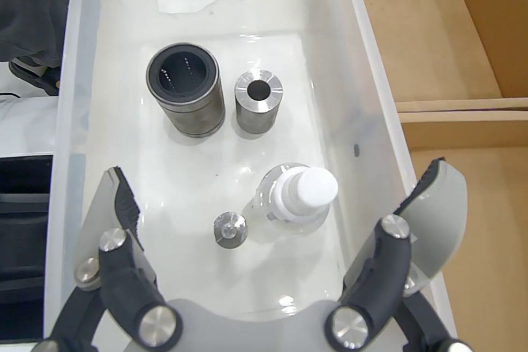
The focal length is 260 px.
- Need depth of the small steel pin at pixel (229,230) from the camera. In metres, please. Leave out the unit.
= 0.176
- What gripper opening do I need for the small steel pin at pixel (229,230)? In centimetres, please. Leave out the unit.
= 2.4
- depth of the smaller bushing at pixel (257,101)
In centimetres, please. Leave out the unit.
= 20.1
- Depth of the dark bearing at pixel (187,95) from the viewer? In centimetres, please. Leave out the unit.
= 17.8
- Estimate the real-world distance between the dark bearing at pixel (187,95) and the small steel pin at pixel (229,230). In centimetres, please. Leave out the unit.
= 9.8
